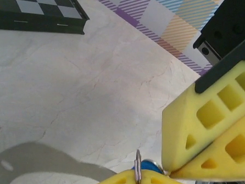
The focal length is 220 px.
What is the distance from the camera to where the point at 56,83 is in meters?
0.378

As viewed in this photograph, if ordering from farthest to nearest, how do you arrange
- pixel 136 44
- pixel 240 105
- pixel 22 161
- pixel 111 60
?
pixel 136 44
pixel 111 60
pixel 22 161
pixel 240 105

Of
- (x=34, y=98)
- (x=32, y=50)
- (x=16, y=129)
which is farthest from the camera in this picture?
(x=32, y=50)

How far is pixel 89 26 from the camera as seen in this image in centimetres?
54.8

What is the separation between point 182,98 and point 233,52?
0.101 ft

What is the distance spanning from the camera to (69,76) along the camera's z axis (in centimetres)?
40.2

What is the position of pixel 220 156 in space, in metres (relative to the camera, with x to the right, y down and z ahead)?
(0.041, 0.027, 0.087)

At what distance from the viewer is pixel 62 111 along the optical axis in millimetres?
343

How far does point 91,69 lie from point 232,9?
34.8cm

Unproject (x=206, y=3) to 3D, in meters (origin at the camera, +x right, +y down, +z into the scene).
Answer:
(0.237, -0.250, 0.603)

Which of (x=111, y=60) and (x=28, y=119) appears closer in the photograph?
(x=28, y=119)

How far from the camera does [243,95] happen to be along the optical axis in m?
0.091

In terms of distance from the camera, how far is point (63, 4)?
19.12 inches

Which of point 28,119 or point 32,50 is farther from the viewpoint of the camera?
point 32,50

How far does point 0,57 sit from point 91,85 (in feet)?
0.505

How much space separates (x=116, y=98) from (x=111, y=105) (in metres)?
0.022

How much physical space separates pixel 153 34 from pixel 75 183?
0.565 meters

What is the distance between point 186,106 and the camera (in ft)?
0.300

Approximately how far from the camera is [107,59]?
485mm

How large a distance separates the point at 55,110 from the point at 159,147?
0.611 ft

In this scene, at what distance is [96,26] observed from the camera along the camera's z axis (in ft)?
1.834

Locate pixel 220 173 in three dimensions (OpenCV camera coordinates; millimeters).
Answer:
(41, 34, 86)

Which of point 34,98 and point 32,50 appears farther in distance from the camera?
point 32,50
